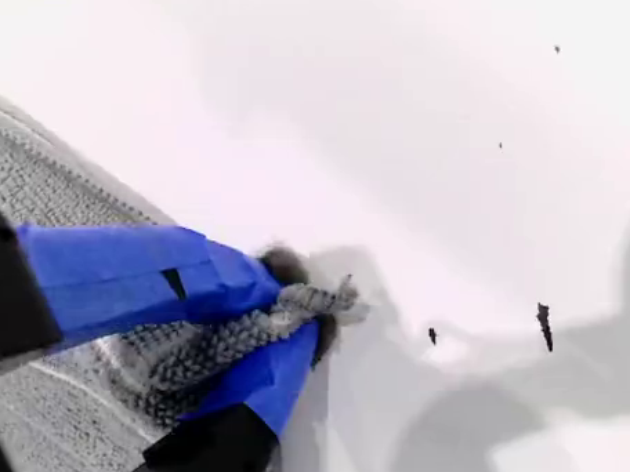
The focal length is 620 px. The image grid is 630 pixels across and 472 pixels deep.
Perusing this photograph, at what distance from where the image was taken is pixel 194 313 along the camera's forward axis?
0.344 feet

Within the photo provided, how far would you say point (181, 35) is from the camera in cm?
13.2

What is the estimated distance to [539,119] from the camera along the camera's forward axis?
101 millimetres

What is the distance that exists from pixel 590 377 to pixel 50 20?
5.42 inches

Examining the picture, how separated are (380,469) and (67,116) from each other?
10.8 centimetres

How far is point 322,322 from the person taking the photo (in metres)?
0.131

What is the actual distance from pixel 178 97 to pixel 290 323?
54mm

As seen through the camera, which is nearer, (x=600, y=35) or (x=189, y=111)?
(x=600, y=35)

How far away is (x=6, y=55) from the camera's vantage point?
15.8 cm

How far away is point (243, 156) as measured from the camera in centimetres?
13.1

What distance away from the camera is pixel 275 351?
115 mm

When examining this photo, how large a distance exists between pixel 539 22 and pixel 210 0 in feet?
0.209

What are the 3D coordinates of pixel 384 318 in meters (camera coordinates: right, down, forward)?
(0.014, 0.016, 0.124)

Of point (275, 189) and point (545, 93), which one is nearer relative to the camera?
point (545, 93)

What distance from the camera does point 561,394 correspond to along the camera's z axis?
0.362 feet

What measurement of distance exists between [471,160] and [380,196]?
0.019 metres

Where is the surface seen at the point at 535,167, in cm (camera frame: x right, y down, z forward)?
(3.7, -1.2, 10.3)

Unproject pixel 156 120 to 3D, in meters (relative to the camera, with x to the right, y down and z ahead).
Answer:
(-0.034, -0.025, 0.140)

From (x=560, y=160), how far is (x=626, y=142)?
0.010 meters

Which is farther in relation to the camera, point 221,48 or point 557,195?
point 221,48

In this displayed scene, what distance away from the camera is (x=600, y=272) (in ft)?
0.334
